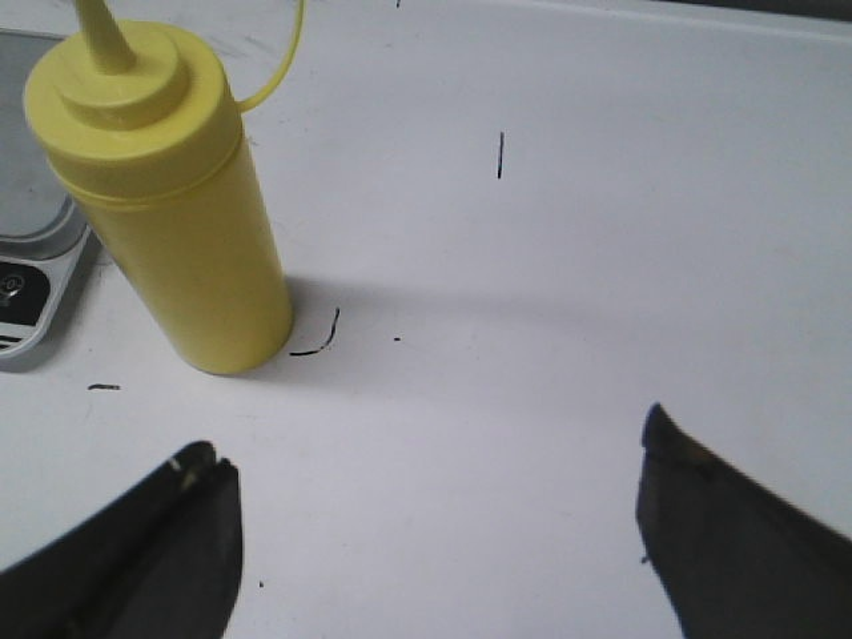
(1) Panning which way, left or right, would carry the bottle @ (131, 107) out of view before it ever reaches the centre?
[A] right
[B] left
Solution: [A]
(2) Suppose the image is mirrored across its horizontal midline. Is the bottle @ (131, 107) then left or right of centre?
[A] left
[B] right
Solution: [A]
